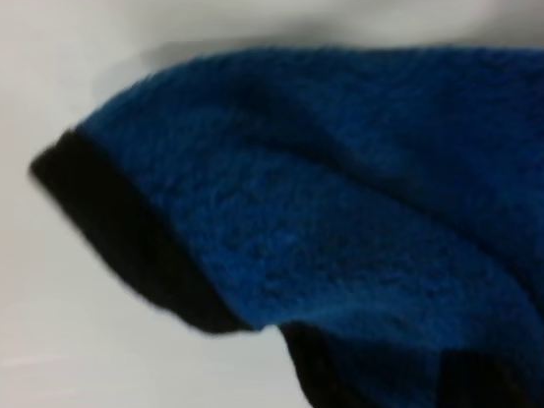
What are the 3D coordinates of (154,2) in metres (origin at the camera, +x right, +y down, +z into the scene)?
(-0.022, -0.038, 0.115)

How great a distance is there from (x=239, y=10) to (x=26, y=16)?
41mm

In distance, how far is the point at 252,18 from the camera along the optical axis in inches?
4.56

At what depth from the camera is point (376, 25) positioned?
0.116 m

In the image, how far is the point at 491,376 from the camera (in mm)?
106

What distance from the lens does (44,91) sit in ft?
0.408

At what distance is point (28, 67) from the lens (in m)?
0.122

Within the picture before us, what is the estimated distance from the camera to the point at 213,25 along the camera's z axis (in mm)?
117

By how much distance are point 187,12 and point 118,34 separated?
0.047 ft

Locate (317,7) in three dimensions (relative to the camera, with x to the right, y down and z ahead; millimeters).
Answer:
(8, -37, 115)

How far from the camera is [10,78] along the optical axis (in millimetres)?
123

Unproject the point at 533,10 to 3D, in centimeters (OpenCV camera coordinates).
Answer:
(4.8, -3.6, 11.3)

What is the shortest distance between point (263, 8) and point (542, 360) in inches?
3.32

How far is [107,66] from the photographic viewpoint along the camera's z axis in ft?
0.398

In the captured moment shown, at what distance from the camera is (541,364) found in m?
0.113
